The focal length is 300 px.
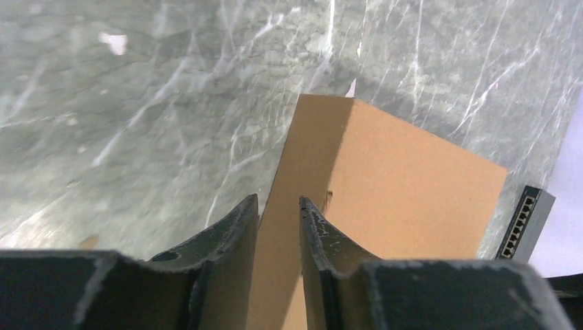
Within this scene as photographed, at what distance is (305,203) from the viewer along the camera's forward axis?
13.0cm

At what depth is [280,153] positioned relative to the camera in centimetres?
23.7

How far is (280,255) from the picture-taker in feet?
0.707

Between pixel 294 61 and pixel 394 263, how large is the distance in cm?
20.8

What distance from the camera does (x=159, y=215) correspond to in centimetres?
19.8

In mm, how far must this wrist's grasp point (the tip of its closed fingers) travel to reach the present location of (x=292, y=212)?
66

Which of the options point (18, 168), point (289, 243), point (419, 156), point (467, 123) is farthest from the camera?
point (467, 123)

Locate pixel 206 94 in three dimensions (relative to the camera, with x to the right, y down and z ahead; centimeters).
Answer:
(-5.5, -4.7, 19.4)

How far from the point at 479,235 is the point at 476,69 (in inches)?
7.72

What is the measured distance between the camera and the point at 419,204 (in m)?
0.248

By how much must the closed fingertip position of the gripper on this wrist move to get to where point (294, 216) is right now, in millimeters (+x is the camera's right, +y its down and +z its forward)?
(9, 18, 61)

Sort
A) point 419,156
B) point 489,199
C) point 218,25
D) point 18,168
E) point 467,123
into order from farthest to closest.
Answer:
1. point 467,123
2. point 489,199
3. point 419,156
4. point 218,25
5. point 18,168

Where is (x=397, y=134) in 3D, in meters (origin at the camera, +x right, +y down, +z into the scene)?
(0.075, -0.023, 0.209)

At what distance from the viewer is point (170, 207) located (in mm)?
201

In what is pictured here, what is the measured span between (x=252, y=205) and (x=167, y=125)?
0.308ft

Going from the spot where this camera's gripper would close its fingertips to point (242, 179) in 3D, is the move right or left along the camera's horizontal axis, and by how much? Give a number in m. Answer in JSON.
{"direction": "left", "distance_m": 0.030}

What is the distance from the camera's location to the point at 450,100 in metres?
0.342

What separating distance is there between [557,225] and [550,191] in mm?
78

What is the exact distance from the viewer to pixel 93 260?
34 mm

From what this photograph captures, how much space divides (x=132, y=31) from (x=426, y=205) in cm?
25.0

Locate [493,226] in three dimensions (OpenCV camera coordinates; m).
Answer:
(0.358, 0.105, 0.517)

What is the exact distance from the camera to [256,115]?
216 mm

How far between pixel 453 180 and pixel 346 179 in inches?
5.31

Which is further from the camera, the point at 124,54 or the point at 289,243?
the point at 289,243

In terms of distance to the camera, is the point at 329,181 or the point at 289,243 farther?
the point at 289,243

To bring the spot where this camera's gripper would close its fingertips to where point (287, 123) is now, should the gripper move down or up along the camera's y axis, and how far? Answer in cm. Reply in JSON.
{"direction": "up", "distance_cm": 5.1}

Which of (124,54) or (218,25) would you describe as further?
(218,25)
